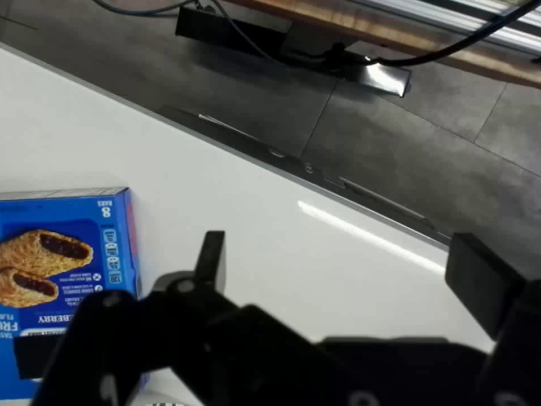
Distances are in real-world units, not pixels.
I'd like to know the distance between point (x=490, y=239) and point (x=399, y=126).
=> about 17.1 in
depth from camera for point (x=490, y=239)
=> about 48.4 in
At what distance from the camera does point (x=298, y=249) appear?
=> about 16.1 in
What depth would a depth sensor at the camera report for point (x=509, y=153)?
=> about 46.1 in
